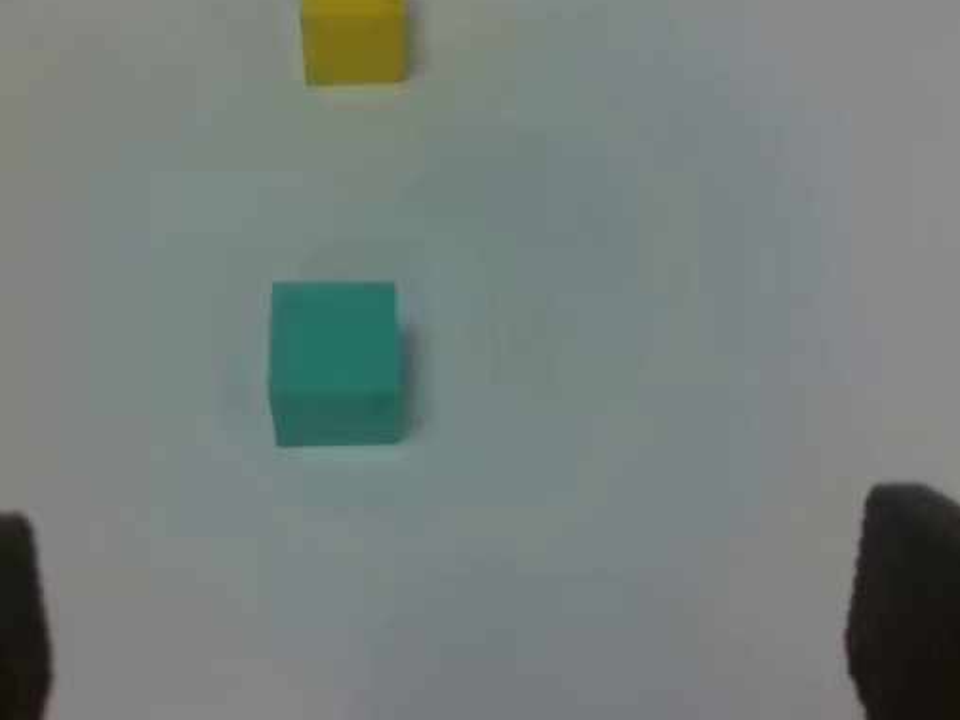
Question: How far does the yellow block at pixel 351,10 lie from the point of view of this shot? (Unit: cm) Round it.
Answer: 44cm

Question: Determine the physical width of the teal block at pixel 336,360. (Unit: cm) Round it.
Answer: 4cm

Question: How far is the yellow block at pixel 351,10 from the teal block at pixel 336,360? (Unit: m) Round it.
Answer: 0.15m

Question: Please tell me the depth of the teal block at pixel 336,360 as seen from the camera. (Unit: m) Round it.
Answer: 0.36m

